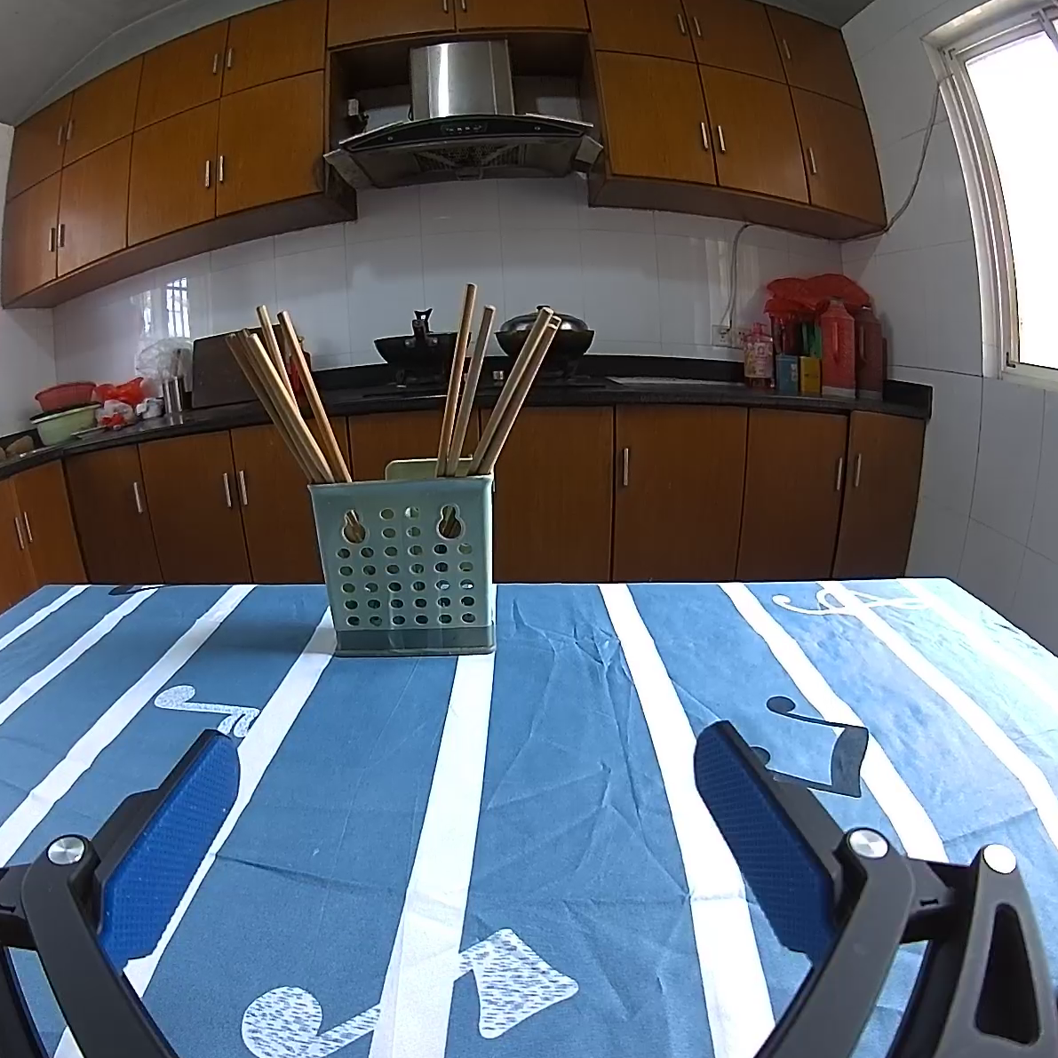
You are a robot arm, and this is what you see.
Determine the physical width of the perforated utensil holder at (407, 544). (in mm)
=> about 125 millimetres
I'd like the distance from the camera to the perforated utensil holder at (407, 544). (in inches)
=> about 15.4 inches
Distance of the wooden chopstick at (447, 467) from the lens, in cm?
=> about 36.9 centimetres
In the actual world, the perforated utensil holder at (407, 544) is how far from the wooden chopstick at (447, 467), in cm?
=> about 6.3 centimetres
